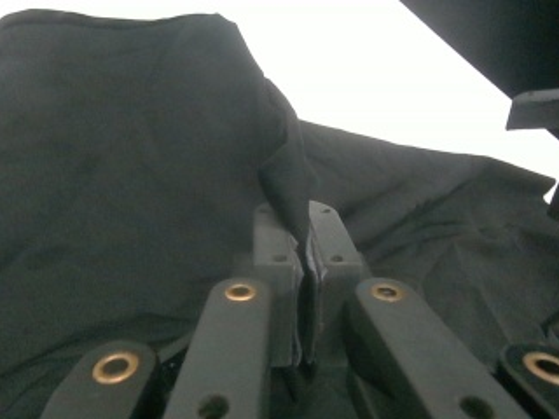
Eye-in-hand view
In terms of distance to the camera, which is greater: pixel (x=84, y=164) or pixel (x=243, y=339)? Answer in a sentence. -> In this photo, of pixel (x=84, y=164) and pixel (x=243, y=339), the more distant one is pixel (x=84, y=164).
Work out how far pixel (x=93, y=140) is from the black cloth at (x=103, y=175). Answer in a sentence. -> Pixel (x=93, y=140) and the black cloth at (x=103, y=175) are 1.8 centimeters apart.
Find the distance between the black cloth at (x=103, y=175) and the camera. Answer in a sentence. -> In camera coordinates, the black cloth at (x=103, y=175) has a depth of 16.4 centimeters.
